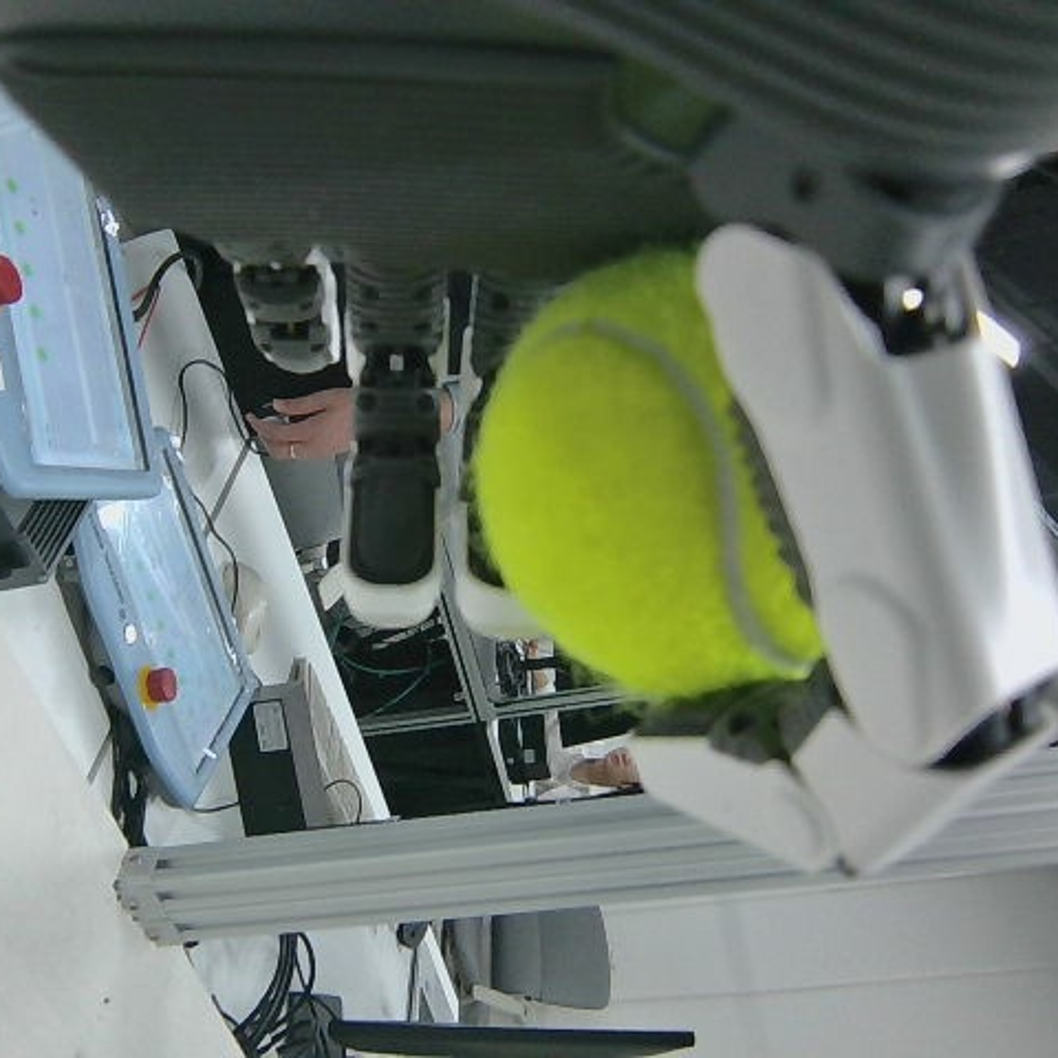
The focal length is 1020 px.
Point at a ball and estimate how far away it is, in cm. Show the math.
Location: (627, 499)
Endpoints: (558, 295), (685, 694)
Size in pixels = √((685 - 558)² + (694 - 295)²) = 419 px
True size ≈ 4.8 cm
Depth = focal length × true size / size in pixels = 1020 × 4.8 / 419 = 11.7 cm
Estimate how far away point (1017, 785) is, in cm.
53.3
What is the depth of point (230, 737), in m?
0.970
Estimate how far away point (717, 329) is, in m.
0.089
